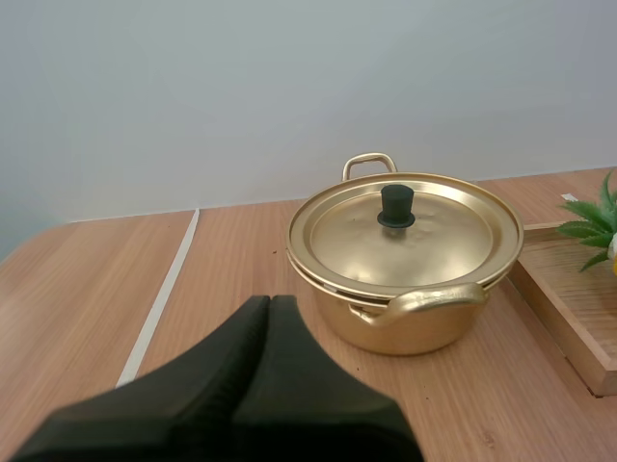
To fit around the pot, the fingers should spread 16.6 centimetres.
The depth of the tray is 28.7 centimetres.
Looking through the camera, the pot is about 25.1 centimetres away.
